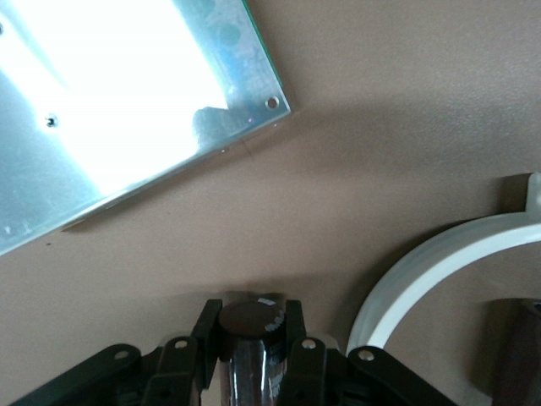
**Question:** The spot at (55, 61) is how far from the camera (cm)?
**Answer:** 11.1

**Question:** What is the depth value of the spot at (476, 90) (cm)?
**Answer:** 14.2

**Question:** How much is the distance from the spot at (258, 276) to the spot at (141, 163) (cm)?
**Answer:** 7.9

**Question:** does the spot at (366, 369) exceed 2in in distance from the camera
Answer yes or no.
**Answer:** Yes

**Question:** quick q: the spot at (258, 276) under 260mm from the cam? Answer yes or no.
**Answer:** Yes

